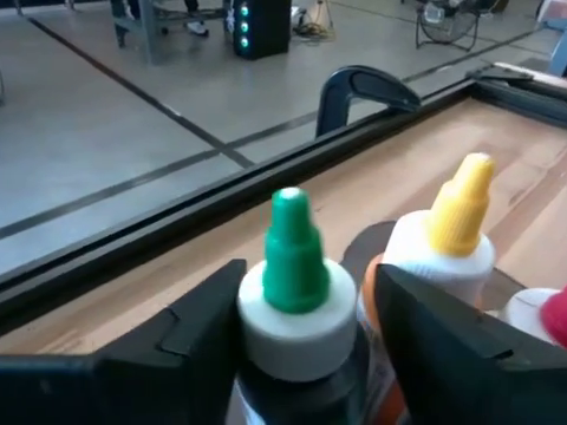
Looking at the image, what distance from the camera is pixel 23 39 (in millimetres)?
3272

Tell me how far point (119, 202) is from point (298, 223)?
1676 millimetres

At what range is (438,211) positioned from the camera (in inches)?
3.85

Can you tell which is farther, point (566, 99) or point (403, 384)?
point (566, 99)

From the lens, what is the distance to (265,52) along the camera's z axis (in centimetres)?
321.8

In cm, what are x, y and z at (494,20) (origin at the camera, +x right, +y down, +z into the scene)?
(244.7, -222.9, 441.4)

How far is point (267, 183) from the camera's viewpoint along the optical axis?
10.92 inches

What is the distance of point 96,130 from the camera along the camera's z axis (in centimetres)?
209.4

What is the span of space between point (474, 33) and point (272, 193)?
4463 millimetres

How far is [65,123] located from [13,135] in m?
0.259

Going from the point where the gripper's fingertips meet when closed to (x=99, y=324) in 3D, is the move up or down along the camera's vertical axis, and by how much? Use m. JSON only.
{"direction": "down", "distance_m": 0.036}

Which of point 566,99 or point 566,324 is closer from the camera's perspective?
point 566,324

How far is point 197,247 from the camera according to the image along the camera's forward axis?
0.237 m

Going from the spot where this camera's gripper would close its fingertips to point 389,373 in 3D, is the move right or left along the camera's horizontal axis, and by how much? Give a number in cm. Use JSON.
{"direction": "right", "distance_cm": 1.9}

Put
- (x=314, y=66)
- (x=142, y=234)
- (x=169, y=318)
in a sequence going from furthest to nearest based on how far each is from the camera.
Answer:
(x=314, y=66) > (x=142, y=234) > (x=169, y=318)

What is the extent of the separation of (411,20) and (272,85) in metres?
2.696

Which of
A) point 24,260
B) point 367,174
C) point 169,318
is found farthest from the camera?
point 24,260

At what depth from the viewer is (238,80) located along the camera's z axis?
2806 millimetres

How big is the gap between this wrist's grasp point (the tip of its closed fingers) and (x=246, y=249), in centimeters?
13.3

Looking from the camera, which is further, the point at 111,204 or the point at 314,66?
the point at 314,66

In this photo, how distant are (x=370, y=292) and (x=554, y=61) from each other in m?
1.441

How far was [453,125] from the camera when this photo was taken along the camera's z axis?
395 millimetres

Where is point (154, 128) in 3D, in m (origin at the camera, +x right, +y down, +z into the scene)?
(-0.726, -0.474, 2.148)

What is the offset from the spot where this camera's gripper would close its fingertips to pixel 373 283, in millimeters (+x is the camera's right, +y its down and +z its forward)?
(16, 1, 3)

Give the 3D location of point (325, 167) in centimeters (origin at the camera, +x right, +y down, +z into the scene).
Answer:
(3.4, -3.7, 31.4)

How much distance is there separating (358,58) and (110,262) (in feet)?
11.407

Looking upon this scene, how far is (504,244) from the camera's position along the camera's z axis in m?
0.253
